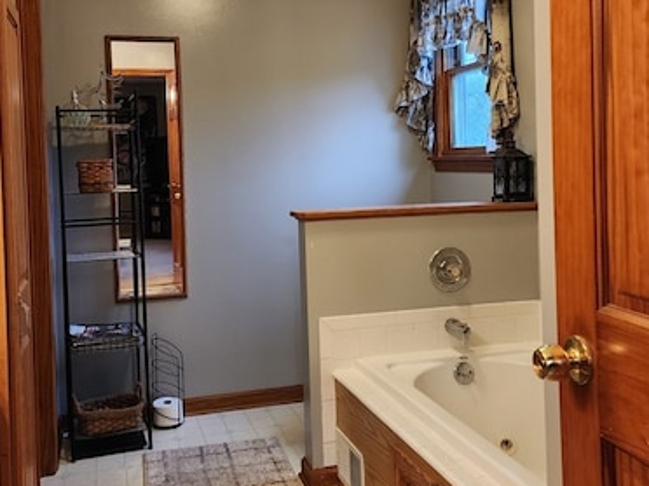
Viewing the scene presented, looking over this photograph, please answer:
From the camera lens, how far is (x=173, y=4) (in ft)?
10.5

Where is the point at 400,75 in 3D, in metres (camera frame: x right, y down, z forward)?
(0.43, -0.95, 3.62)

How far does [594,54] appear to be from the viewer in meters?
0.85

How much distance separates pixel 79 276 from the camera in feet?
10.6

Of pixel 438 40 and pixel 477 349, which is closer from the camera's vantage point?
pixel 477 349

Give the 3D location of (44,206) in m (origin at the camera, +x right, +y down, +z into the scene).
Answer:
(-1.14, -0.15, 2.64)

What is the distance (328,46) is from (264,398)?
193 centimetres

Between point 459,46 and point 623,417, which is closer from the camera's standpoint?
point 623,417

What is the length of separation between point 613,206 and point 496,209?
75.9 inches

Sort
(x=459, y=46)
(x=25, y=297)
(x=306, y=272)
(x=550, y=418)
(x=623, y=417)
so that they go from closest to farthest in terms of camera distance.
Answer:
(x=623, y=417) → (x=550, y=418) → (x=25, y=297) → (x=306, y=272) → (x=459, y=46)

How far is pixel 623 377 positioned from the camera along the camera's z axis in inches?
33.7

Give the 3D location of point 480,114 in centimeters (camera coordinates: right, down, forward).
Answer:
(80, -66, 330)

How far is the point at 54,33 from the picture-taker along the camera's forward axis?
3.06 m

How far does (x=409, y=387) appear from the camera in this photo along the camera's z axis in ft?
7.76

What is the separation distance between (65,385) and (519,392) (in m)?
2.07

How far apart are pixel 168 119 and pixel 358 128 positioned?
1.04m

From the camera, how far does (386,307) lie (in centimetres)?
269

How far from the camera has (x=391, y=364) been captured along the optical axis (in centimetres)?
262

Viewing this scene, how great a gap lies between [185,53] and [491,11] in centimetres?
152

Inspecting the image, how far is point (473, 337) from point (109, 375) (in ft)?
5.90

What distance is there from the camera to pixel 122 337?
3071 millimetres

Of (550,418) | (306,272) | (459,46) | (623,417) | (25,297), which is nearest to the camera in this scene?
(623,417)

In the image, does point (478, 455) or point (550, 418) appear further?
point (478, 455)
